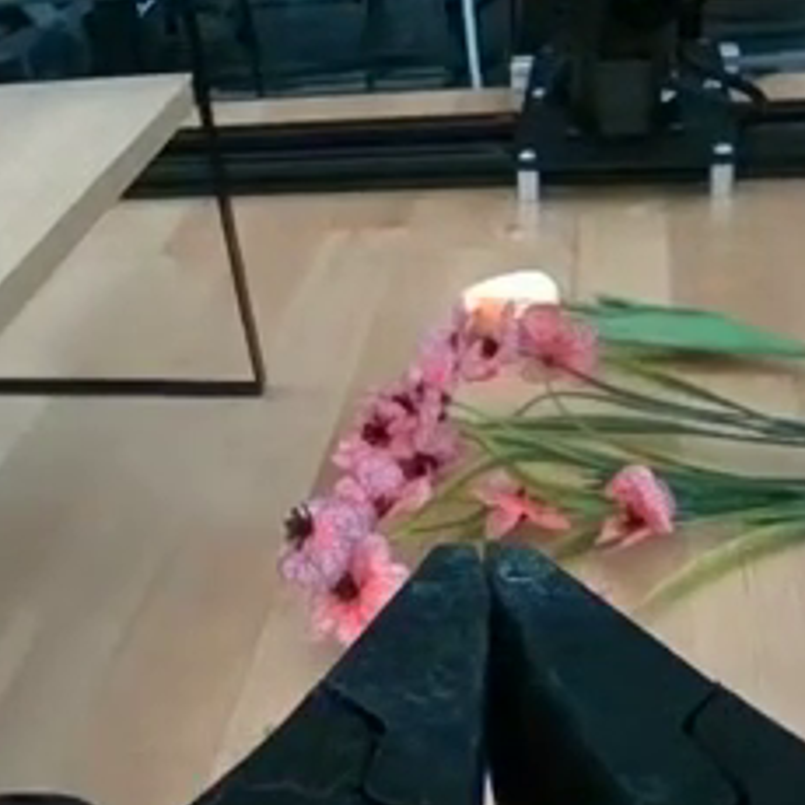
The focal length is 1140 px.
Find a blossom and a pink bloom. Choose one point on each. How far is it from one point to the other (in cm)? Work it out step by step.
Blossom: pixel (351, 589), depth ≈ 35.2 cm
Pink bloom: pixel (638, 495), depth ≈ 37.9 cm
Gap across the image ≈ 10.0 cm
Depth gap = 37.9 − 35.2 = 2.7 cm
Total distance = √(gap across the image² + depth gap²) = √(10.0² + 2.7²) = 10.4 cm
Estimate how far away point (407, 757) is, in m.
0.065
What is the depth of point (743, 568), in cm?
38.0
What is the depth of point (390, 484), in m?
0.398
